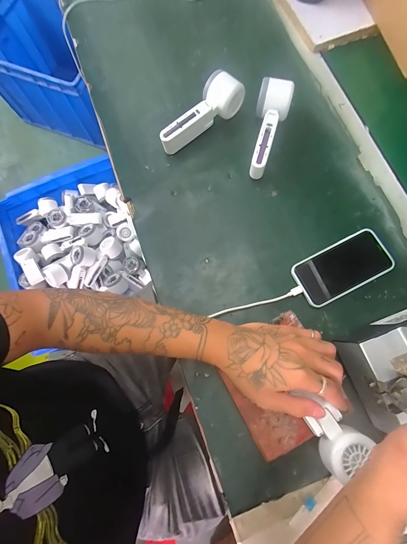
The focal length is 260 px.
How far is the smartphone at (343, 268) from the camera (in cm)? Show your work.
Edge pixels: (302, 289), (384, 245)
Physical size across the view ≈ 14.4 cm
Size in the image = √((384 − 302)² + (289 − 245)²) = 93 px
Depth = focal length × physical size ÷ size in the image = 260 × 14.4 ÷ 93 = 40.3 cm
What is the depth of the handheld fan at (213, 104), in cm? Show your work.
Edge pixels: (237, 79), (169, 155)
Physical size across the view ≈ 17.4 cm
Size in the image = √((237 − 169)² + (155 − 79)²) = 102 px
Depth = focal length × physical size ÷ size in the image = 260 × 17.4 ÷ 102 = 44.4 cm
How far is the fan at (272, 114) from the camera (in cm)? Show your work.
Edge pixels: (279, 78), (255, 179)
Physical size across the view ≈ 17.3 cm
Size in the image = √((279 − 255)² + (179 − 78)²) = 104 px
Depth = focal length × physical size ÷ size in the image = 260 × 17.3 ÷ 104 = 43.2 cm
